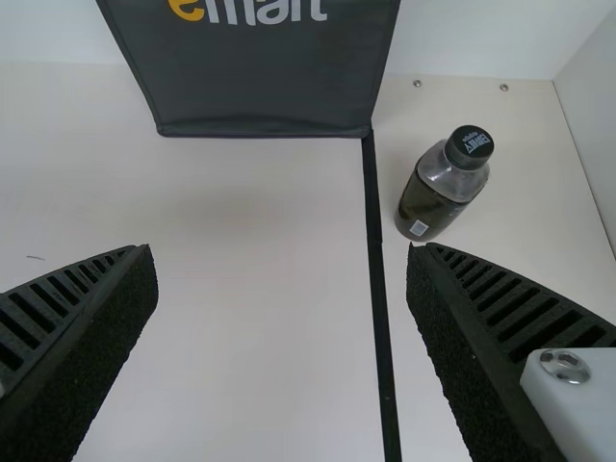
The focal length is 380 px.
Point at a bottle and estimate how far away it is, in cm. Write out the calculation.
Position in the image: (433, 198)
Opposite edges: (419, 160), (468, 204)
Apparent size = √((468 - 419)² + (204 - 160)²) = 66 px
Real size ≈ 6.5 cm
Distance from the camera = focal length × real size / apparent size = 380 × 6.5 / 66 = 37.4 cm
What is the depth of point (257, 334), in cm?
42.0
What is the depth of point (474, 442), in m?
0.072
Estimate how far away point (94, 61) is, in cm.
57.7
